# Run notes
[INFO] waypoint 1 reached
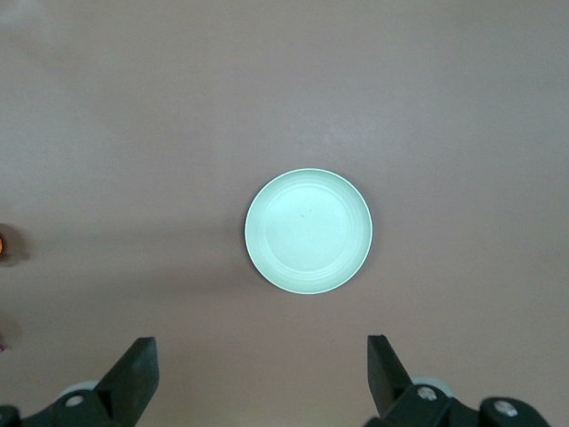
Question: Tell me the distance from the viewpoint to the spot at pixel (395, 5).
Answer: 23.8 inches.

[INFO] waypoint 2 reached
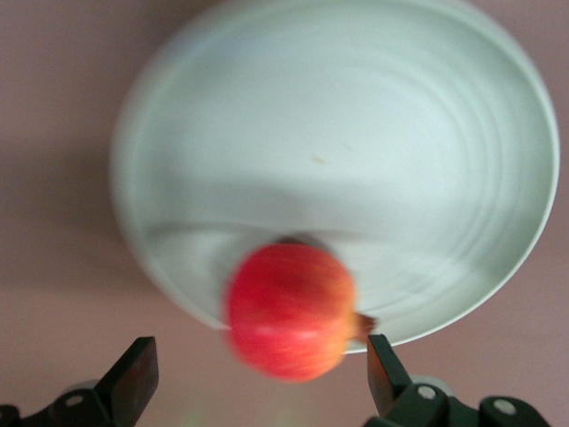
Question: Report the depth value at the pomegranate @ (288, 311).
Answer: 7.0 inches.

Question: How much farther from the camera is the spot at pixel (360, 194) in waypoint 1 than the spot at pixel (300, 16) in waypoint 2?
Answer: 18.7 inches.

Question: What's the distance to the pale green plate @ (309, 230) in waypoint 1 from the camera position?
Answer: 25.3 inches.

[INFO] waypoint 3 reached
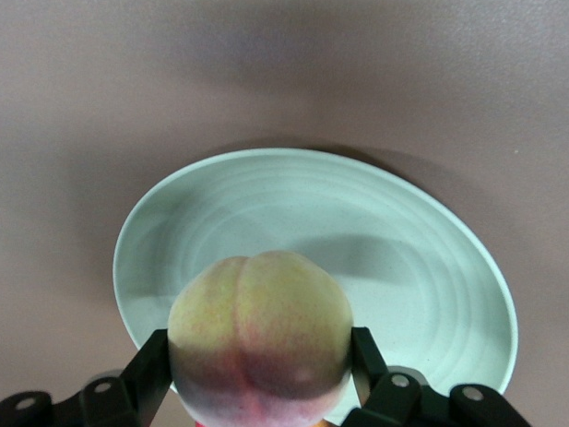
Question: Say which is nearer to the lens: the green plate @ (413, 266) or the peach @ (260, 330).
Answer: The peach.

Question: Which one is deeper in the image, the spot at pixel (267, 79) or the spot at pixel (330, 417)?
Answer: The spot at pixel (330, 417).

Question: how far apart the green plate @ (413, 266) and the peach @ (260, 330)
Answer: 3.6 inches.

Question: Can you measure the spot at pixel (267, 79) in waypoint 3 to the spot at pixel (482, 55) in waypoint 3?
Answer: 3.5 inches.

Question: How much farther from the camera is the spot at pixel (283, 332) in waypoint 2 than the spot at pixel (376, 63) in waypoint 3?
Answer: 1.2 inches.

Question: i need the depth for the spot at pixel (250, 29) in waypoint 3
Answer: 6.1 inches.

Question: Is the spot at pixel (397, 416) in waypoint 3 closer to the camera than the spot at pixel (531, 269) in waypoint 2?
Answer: Yes.

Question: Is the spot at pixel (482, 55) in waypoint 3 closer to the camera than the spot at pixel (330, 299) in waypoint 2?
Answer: Yes.

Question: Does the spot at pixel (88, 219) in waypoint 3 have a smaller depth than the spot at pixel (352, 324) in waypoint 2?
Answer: No.

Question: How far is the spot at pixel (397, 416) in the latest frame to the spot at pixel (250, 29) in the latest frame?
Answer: 6.0 inches.

